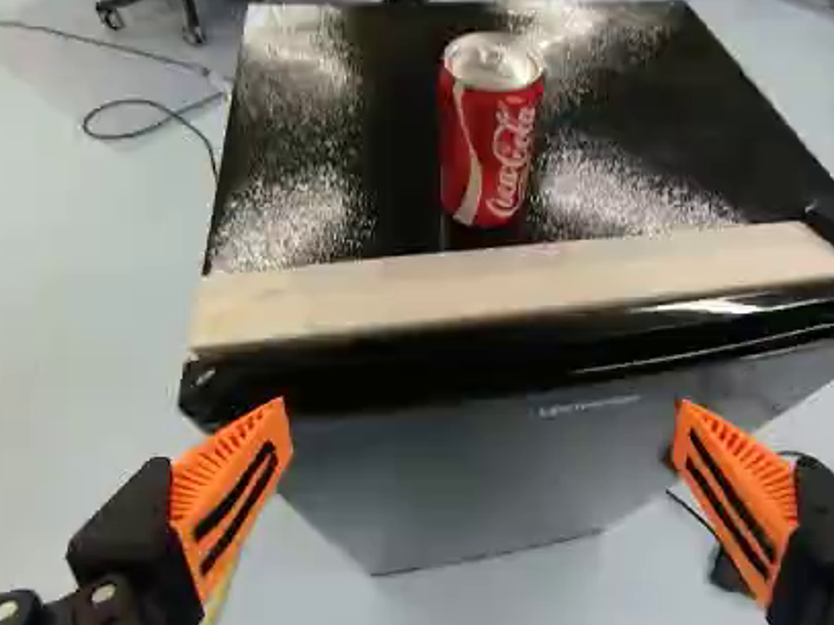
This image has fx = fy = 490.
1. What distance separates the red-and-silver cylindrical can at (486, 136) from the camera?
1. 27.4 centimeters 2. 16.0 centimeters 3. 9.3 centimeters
1. 27.4 centimeters
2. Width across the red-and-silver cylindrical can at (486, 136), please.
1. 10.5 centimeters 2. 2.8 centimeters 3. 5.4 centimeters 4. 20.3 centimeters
3. 5.4 centimeters
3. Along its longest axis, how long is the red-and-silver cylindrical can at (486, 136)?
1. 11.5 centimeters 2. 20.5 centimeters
1. 11.5 centimeters
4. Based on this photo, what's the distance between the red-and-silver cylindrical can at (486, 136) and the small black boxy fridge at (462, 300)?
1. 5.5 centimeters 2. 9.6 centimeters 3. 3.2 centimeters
2. 9.6 centimeters
